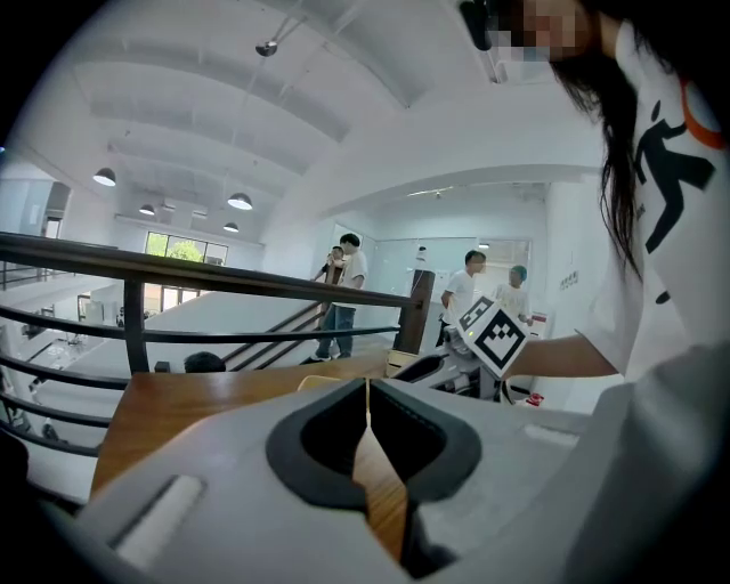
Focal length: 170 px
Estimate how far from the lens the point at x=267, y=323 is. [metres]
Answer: 1.88 metres
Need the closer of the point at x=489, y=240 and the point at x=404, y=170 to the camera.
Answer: the point at x=404, y=170
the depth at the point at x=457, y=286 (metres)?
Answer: 1.82 metres
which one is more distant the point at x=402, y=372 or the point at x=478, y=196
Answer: the point at x=478, y=196
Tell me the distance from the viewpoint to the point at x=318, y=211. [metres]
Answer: 2.69 metres
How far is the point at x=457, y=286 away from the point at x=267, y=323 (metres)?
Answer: 2.27 metres
